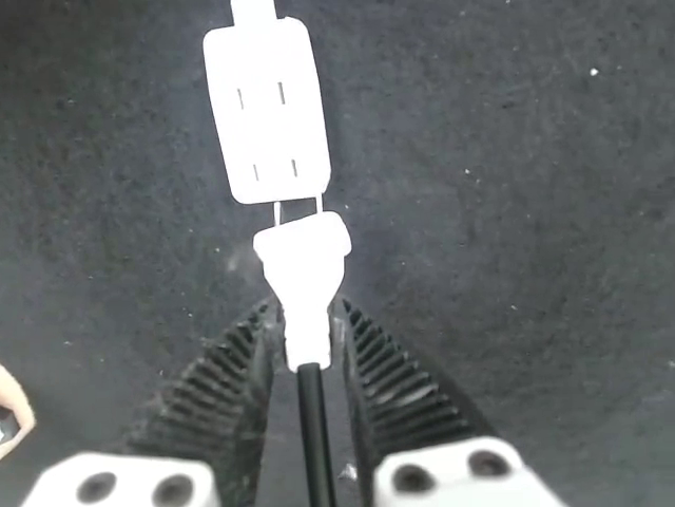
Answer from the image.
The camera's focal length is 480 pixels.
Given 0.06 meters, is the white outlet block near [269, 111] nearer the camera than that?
No.
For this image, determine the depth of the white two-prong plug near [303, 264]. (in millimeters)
122 millimeters.
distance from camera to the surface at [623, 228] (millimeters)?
167 millimeters.
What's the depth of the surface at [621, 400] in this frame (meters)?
0.205 meters.
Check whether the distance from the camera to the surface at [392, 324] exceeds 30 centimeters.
No.
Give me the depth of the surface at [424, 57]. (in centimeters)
14.3 centimeters.
